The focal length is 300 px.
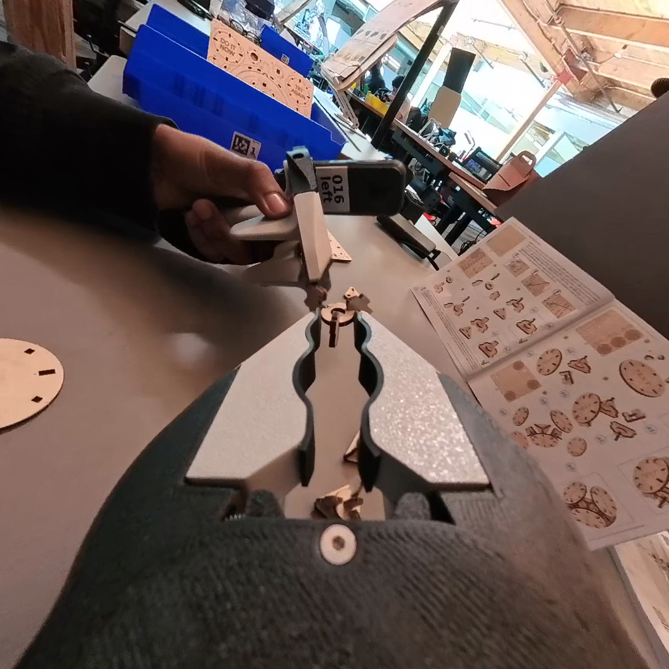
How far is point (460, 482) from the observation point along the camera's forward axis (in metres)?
0.062

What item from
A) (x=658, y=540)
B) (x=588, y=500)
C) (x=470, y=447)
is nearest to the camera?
(x=470, y=447)

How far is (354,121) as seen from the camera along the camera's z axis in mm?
1193

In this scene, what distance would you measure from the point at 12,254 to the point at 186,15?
138.7 centimetres

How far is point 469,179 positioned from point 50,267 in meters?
2.712

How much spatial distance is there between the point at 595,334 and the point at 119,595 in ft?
1.293

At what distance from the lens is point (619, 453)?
259 millimetres

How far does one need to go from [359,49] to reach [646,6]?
556.1 cm

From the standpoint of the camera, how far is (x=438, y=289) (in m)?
0.443

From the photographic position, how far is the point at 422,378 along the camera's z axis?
0.298ft

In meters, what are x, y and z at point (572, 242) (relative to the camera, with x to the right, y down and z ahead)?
(0.291, -0.112, 0.360)

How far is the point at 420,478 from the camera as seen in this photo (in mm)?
63

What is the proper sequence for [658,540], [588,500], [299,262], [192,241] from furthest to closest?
[658,540] > [588,500] > [192,241] > [299,262]

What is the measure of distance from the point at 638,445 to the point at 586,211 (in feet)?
0.912

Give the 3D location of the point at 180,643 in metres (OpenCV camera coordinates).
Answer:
(-0.021, 0.042, 0.040)

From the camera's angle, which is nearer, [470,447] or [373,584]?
[373,584]

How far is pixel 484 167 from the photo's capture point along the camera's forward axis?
295.4 centimetres

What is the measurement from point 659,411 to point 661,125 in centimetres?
36.2

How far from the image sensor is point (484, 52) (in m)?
5.010

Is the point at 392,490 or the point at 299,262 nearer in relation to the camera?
the point at 392,490

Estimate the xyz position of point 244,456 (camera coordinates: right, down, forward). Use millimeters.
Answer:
(-21, 28, 68)

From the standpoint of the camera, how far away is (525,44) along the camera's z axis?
4.832m

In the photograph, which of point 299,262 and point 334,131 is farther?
point 334,131
